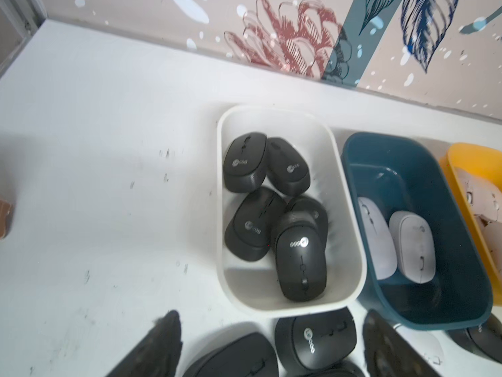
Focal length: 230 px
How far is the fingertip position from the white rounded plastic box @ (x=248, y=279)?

Around 18.7 cm, I'd say.

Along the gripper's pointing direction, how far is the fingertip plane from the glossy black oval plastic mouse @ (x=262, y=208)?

About 18.5 cm, forward only.

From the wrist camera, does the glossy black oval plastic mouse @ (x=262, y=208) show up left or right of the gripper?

left

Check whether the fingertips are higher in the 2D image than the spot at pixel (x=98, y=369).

Yes.

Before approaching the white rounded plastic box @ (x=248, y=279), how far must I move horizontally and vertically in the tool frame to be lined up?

Go 2.6 cm left and 12.4 cm down.

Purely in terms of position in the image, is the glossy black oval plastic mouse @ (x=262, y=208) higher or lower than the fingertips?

In the image, the glossy black oval plastic mouse @ (x=262, y=208) appears higher than the fingertips.

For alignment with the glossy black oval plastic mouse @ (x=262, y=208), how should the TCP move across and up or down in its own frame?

It's 1.0 cm left and 5.9 cm down.

